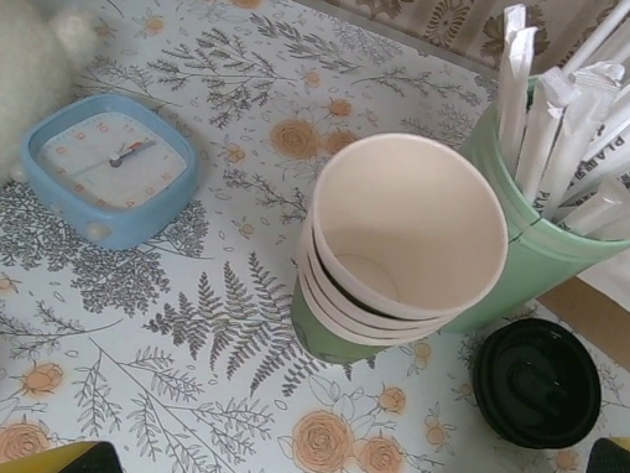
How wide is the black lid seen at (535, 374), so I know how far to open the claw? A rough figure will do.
Approx. 92 mm

